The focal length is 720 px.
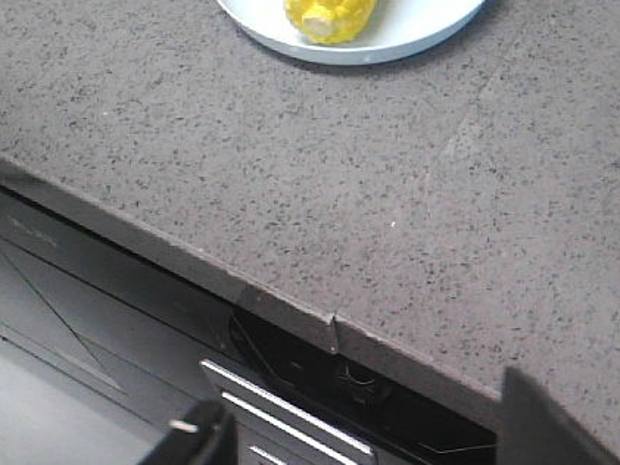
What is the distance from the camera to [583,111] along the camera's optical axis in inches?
15.32

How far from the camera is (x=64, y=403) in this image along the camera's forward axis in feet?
4.117

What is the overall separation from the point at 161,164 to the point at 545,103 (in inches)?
8.36

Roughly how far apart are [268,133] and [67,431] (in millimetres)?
984

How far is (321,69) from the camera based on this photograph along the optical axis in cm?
42.7

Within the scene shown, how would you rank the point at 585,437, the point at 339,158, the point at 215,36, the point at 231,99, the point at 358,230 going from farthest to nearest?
1. the point at 215,36
2. the point at 231,99
3. the point at 339,158
4. the point at 358,230
5. the point at 585,437

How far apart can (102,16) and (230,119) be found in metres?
0.124

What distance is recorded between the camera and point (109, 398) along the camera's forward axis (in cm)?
122.2

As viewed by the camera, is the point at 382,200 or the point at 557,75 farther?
the point at 557,75

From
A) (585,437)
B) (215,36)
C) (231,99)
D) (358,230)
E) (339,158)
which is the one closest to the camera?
(585,437)

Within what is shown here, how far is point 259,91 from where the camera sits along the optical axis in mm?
421

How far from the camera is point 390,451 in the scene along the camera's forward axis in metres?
0.484

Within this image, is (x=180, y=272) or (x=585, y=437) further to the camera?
(x=180, y=272)

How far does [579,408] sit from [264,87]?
24.4cm

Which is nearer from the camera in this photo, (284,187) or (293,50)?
(284,187)

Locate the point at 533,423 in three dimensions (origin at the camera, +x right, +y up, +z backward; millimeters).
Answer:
(31, -26, -97)

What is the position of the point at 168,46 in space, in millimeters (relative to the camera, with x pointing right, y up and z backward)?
(-85, 112, -448)

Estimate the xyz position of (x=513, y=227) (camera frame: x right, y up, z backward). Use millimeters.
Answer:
(101, 3, -354)

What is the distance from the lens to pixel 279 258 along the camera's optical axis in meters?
0.359

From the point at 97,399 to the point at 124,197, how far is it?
0.949m

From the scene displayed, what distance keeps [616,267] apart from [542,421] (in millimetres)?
264

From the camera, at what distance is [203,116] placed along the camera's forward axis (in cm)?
41.4

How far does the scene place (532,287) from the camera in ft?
1.100
